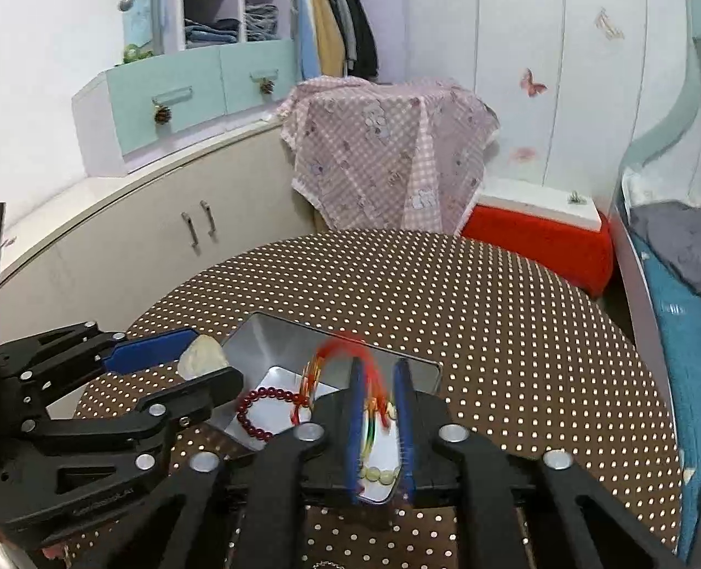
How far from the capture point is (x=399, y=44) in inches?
49.32

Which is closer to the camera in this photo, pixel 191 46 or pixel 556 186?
pixel 191 46

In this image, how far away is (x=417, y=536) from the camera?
0.526 feet

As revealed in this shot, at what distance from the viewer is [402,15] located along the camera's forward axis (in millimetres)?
1163

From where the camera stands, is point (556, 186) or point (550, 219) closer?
point (550, 219)

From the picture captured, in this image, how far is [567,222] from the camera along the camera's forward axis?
45.04 inches

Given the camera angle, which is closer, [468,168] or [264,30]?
[264,30]

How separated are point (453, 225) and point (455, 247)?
2.898 ft

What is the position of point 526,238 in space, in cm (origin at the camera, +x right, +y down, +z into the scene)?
(71.1, -18.8, 124.1)

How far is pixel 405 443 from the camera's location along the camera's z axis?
3.03 inches

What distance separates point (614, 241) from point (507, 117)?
0.739 m

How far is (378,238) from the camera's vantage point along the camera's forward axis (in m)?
0.437

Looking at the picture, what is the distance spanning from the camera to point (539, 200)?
123.6cm

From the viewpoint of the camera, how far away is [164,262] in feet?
2.495

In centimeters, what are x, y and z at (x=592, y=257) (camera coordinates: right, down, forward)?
(98.3, -11.0, 112.3)

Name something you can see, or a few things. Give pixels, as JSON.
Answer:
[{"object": "red cord bracelet", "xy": [344, 359]}]

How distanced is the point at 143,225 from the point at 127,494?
0.765 metres

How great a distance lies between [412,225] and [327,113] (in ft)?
1.472
